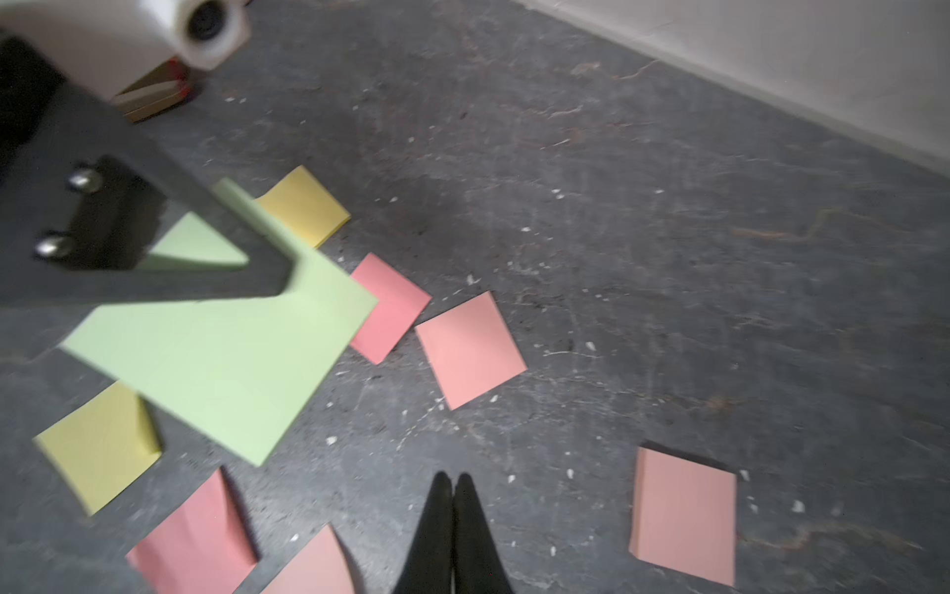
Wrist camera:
### Looking down the gripper's axis, how far ahead of the tips is the thin green page?
4.1 centimetres

### In the wrist view, how should the gripper be shifted to sit in line with the thin green page?
8.8 centimetres to the left and 1.0 centimetres up

